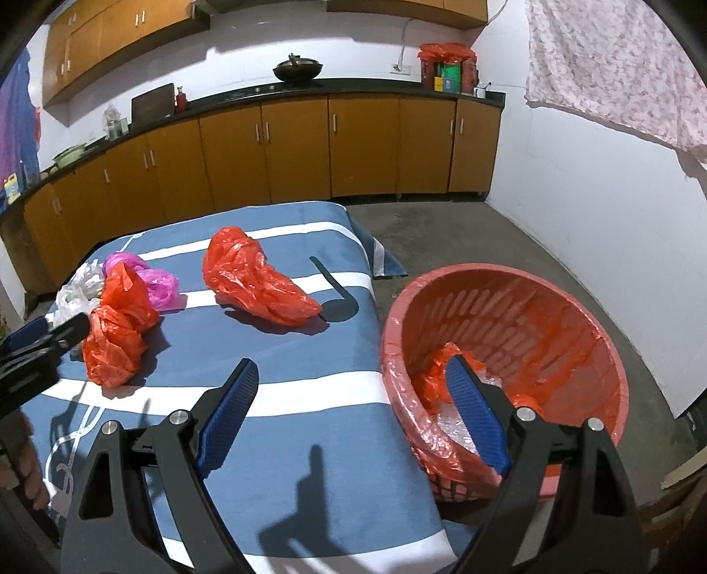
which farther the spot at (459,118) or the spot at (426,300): The spot at (459,118).
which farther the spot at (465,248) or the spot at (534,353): The spot at (465,248).
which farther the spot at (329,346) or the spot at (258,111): The spot at (258,111).
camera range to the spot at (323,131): 1.348 meters.
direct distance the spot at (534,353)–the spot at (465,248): 1.073 meters.
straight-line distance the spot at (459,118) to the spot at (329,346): 1.741 meters.
